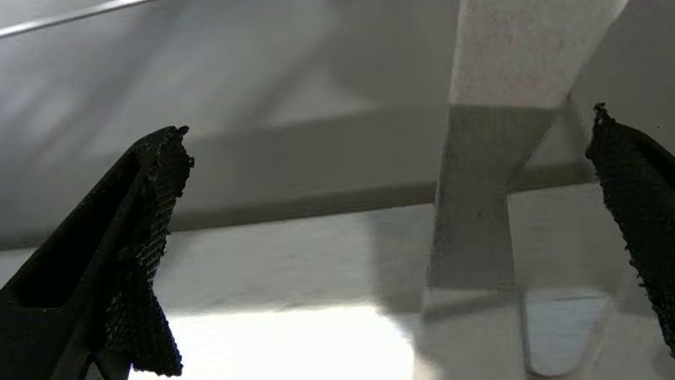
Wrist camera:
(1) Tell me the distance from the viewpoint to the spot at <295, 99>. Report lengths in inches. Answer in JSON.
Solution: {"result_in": 11.7}
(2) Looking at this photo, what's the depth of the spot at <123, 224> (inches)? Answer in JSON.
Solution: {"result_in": 3.5}
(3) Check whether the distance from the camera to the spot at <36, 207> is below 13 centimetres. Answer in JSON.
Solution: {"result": false}
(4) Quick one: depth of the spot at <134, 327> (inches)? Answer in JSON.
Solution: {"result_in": 3.5}
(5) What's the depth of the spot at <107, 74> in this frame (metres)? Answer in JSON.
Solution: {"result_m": 0.399}
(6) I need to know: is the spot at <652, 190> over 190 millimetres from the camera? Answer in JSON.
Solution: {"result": false}
